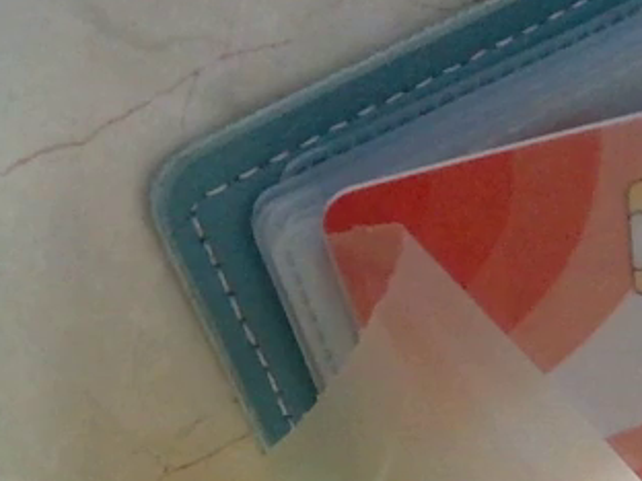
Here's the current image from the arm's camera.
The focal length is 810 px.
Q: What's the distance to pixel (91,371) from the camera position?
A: Pixel (91,371) sits about 2.7 inches away.
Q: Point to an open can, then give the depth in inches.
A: I can't answer that: there isn't an open can in the photo.
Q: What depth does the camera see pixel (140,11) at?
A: I'd estimate 2.5 inches.
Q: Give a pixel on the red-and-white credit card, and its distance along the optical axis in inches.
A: (628,245), 2.7 inches
